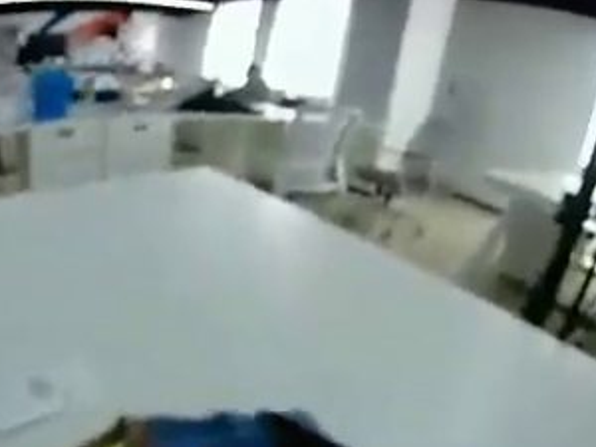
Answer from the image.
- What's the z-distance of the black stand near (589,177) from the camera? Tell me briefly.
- Relative to the camera, the black stand near (589,177) sits at a depth of 574 mm.
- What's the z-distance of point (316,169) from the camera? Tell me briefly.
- Relative to the camera, point (316,169) sits at a depth of 2463 mm.
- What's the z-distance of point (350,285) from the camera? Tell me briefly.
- Relative to the camera, point (350,285) sits at a depth of 484 mm.
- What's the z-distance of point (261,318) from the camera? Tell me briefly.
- Relative to the camera, point (261,318) sits at a depth of 390 mm.
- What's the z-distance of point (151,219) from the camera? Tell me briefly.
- Relative to the camera, point (151,219) sits at a depth of 610 mm.
